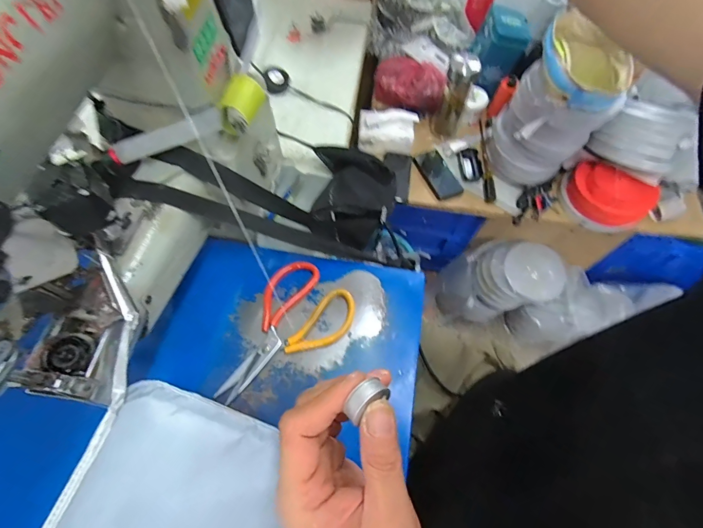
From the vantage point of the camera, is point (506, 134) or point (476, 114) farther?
point (476, 114)

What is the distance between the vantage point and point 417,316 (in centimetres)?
46.5

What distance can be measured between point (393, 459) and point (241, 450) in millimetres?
214

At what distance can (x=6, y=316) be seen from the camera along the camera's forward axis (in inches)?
8.93

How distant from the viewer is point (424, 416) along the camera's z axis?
1.740ft

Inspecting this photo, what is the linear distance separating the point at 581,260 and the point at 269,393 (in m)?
1.06

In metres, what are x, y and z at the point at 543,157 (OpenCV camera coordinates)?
(0.467, -0.260, 0.868)

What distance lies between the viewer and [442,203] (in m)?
0.91

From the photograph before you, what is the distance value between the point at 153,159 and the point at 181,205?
6.0cm

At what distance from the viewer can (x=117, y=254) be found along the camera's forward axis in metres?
0.34

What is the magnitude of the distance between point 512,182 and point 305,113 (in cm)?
57.8

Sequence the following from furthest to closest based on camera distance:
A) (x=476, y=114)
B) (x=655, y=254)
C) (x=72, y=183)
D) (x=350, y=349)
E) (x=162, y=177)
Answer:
(x=655, y=254) → (x=476, y=114) → (x=350, y=349) → (x=162, y=177) → (x=72, y=183)

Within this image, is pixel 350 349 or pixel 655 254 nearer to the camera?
pixel 350 349

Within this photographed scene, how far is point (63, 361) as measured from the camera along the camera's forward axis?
0.30 m

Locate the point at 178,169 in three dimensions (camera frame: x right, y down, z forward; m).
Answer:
(-0.191, -0.104, 0.392)

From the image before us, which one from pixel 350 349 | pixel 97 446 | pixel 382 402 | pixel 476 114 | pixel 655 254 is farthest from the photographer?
pixel 655 254

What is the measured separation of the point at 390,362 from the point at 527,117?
0.67 m

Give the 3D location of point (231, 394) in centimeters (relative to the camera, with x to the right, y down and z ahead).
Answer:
(-14.2, 15.4, 42.1)

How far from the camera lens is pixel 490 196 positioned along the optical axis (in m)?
0.91

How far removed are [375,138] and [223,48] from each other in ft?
1.93

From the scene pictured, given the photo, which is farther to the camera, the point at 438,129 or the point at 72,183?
the point at 438,129

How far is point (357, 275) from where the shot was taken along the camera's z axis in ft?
1.61

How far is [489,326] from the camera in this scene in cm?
125.0
